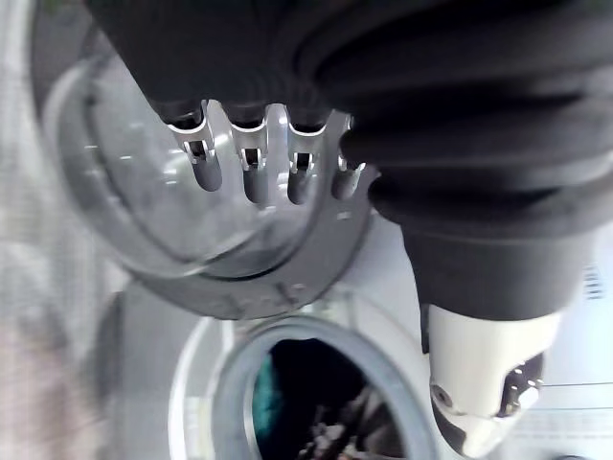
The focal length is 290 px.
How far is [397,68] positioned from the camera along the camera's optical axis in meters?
0.050

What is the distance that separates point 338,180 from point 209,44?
0.391 feet

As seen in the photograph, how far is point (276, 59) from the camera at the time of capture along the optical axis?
0.207 ft

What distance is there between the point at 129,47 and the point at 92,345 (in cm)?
67.2

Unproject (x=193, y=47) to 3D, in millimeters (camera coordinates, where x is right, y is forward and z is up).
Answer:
(-27, 66, 44)

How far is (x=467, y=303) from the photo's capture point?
0.247 feet

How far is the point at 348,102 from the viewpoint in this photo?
0.063 meters

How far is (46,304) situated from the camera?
20.58 inches

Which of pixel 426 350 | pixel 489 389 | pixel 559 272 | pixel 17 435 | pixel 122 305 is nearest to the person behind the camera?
pixel 559 272

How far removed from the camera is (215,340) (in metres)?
0.499

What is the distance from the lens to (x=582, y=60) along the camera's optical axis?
39 mm

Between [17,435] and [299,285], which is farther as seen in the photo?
[17,435]

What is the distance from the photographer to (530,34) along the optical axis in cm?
3.9

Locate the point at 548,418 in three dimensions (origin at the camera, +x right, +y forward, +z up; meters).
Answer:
(0.213, 0.258, -0.161)

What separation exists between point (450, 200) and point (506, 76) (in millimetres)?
24

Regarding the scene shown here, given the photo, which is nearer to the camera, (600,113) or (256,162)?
(600,113)

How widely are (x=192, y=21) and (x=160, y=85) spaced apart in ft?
0.085
